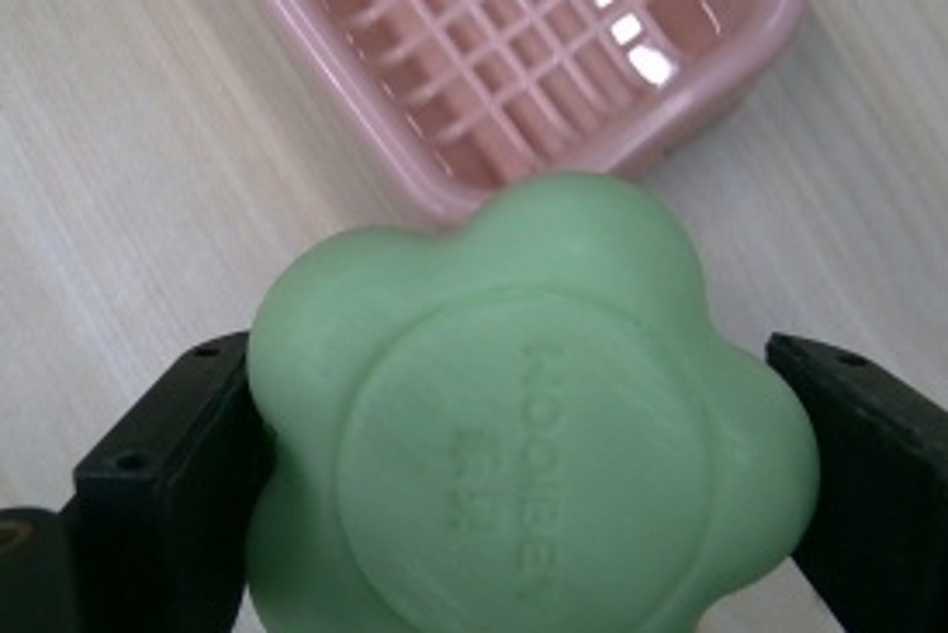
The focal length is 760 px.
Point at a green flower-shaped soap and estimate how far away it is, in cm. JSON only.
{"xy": [541, 482], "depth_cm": 6.8}
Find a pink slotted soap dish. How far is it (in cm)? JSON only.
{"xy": [531, 36], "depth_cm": 15.0}
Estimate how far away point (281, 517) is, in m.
0.076
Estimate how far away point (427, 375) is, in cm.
6.8
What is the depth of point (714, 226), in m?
0.162
